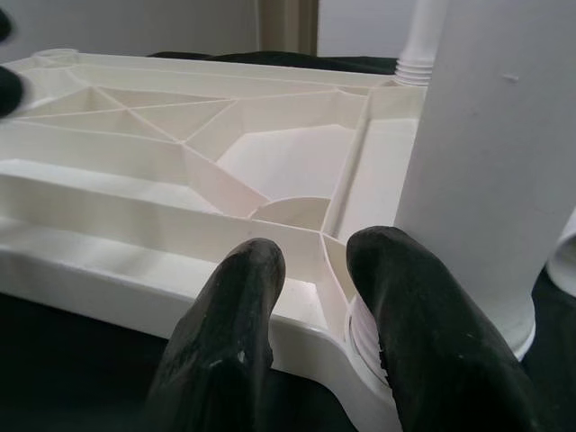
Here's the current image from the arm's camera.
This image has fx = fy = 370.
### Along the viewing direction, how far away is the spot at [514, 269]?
8.3 cm.

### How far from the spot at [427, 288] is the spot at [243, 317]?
3.4 cm.

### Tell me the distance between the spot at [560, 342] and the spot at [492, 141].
11.2 cm.

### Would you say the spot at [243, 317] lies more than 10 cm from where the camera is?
No.

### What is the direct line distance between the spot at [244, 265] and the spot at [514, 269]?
6.2 cm.

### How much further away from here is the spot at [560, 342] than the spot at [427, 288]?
6.9 cm.

